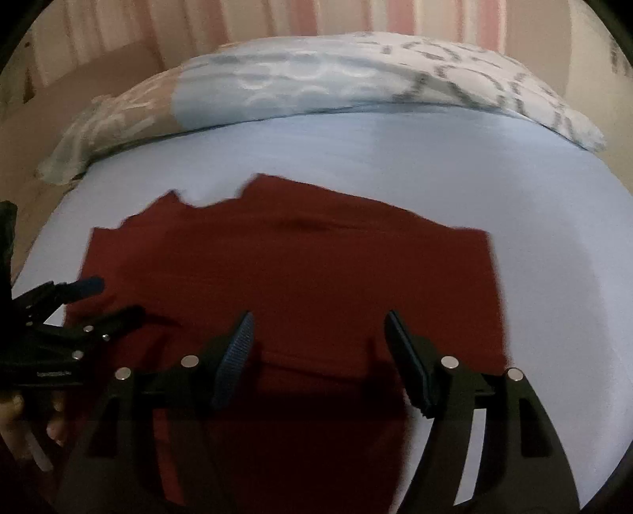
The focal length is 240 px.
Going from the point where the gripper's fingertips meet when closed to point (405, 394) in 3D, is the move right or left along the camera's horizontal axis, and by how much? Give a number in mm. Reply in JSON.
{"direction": "right", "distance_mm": 53}

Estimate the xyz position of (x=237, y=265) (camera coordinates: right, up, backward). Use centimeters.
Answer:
(-6.4, -1.0, -19.3)

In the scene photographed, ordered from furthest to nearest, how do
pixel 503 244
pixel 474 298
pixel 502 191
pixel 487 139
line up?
1. pixel 487 139
2. pixel 502 191
3. pixel 503 244
4. pixel 474 298

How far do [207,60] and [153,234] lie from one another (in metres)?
0.516

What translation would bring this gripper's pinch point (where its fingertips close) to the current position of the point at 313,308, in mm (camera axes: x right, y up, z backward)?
(-3, -1, -34)

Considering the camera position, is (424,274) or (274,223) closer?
(424,274)

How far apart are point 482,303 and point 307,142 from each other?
0.323m

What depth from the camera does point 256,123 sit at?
0.444 metres

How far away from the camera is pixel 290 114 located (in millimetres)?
438

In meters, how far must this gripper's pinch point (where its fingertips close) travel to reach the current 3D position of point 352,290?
0.049

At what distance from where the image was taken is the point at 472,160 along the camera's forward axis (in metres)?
0.281

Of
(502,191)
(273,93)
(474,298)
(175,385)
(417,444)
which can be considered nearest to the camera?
(175,385)

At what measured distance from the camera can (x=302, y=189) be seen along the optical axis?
0.250 m

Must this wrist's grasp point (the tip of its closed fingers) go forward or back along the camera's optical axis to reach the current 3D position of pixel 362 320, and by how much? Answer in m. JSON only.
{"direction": "forward", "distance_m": 0.027}

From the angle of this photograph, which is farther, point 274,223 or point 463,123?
point 463,123

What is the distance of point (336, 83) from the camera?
381 millimetres

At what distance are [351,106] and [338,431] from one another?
49.1 centimetres

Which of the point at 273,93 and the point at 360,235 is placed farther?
the point at 273,93

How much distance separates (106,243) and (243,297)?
26.8 centimetres

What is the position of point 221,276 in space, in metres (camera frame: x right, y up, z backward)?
(-0.077, -0.019, -0.188)

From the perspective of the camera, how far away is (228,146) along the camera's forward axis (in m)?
0.391

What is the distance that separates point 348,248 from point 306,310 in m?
0.061

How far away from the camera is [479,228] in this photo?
0.211 metres

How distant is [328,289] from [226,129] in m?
0.455

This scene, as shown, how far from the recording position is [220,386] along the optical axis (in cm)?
7.1

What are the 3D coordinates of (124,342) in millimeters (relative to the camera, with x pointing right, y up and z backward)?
(-172, -81, -158)

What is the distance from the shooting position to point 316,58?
0.373 m
